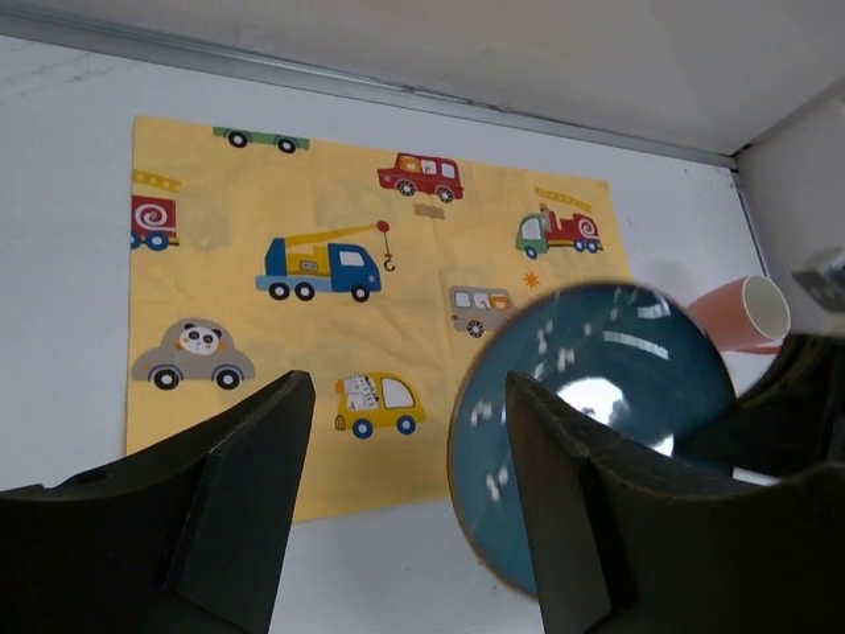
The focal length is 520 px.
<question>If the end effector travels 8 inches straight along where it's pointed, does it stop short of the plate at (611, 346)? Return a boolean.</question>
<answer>False</answer>
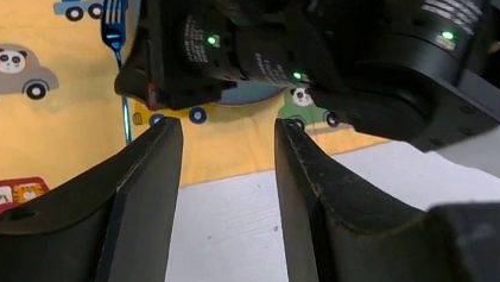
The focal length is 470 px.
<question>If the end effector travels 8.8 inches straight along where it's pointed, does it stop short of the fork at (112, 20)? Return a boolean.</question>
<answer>True</answer>
